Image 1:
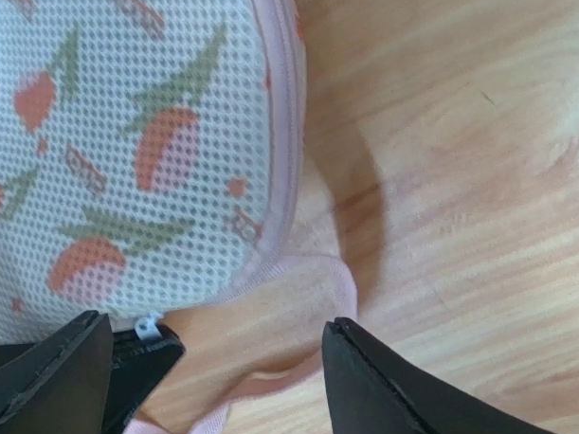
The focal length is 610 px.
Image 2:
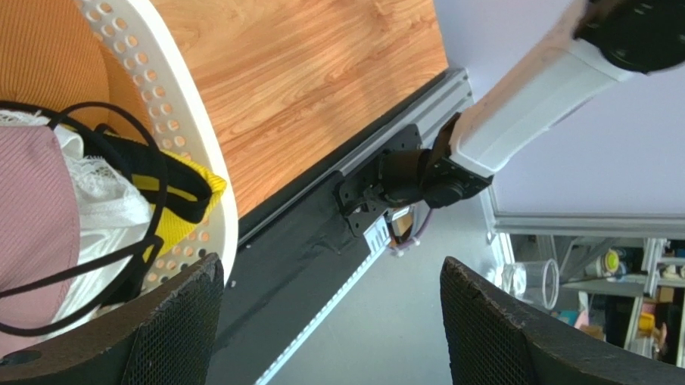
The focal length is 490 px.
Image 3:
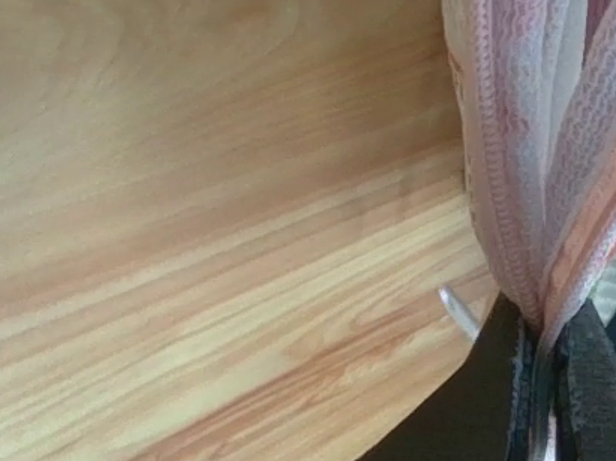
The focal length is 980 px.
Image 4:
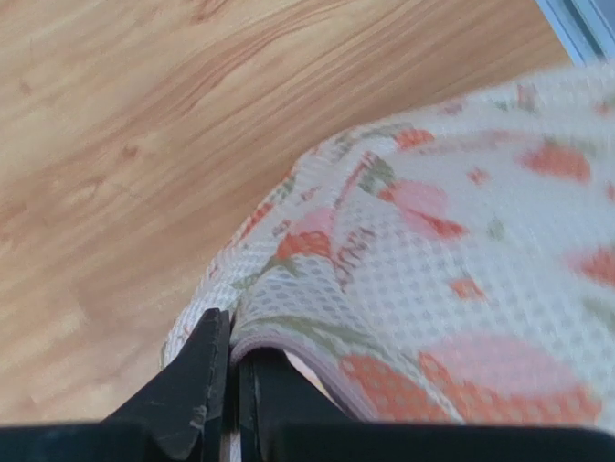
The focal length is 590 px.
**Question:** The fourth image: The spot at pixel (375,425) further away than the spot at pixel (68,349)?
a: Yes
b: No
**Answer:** b

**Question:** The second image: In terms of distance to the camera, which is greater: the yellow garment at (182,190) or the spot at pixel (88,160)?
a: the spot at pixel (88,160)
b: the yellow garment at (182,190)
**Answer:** b

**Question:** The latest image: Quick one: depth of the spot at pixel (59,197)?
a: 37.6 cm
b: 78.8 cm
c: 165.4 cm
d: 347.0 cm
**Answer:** a

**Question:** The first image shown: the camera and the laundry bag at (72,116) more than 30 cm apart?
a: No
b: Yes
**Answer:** a

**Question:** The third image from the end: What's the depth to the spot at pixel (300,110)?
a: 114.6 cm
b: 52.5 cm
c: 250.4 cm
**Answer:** b

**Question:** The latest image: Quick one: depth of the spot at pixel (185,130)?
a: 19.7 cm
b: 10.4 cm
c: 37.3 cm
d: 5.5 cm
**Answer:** c

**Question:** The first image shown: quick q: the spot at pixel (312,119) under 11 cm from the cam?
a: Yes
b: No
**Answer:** b

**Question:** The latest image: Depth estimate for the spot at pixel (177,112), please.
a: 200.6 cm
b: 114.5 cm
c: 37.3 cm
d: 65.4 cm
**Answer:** c

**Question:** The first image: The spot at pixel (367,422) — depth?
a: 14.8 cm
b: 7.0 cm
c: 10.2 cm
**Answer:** c

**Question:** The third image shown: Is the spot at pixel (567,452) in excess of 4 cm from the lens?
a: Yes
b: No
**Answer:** a

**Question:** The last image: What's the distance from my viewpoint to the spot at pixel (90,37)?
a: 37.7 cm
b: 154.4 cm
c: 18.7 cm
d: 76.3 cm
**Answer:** a

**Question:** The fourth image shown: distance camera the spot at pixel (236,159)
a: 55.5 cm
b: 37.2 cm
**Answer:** b

